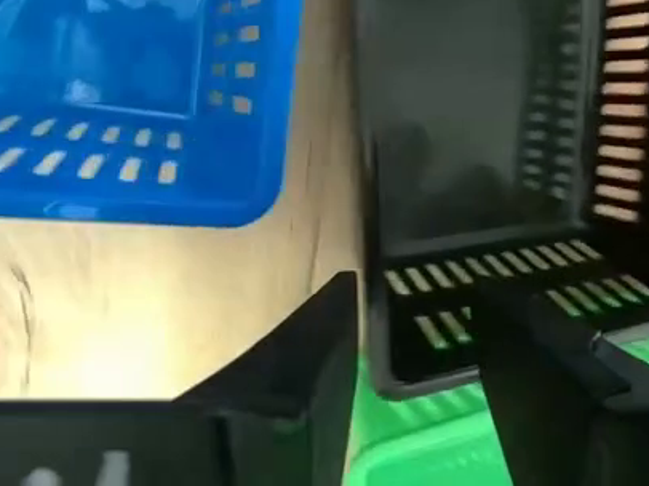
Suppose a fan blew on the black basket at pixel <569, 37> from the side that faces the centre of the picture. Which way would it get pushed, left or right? right
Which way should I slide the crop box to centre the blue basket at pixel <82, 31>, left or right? left
